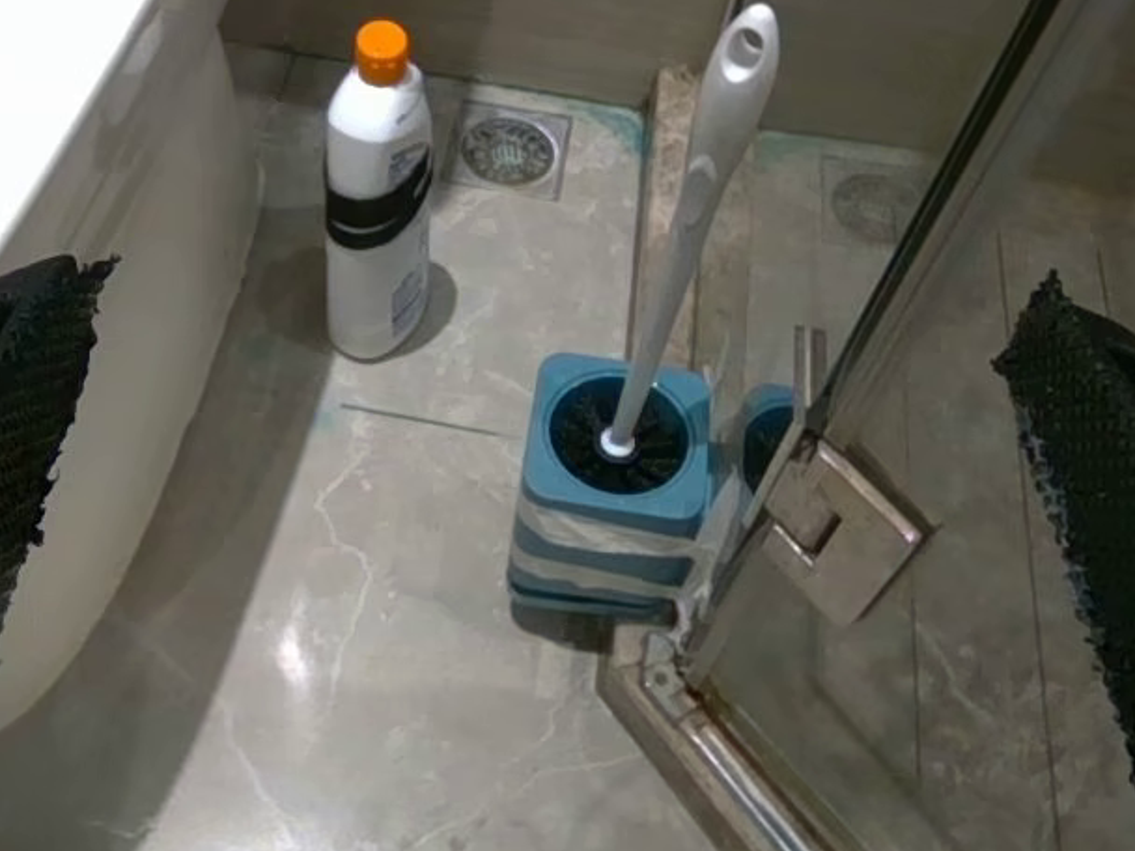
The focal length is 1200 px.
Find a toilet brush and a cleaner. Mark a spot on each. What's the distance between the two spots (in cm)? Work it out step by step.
Toilet brush: pixel (620, 454), depth ≈ 66.7 cm
Cleaner: pixel (379, 122), depth ≈ 72.1 cm
Offset in the image plane ≈ 23.8 cm
Depth offset = 72.1 − 66.7 = 5.4 cm
Distance = √(offset in the image plane² + depth offset²) = √(23.8² + 5.4²) = 24.4 cm
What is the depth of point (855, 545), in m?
0.48
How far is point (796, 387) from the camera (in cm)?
49.4
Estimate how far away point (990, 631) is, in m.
0.45
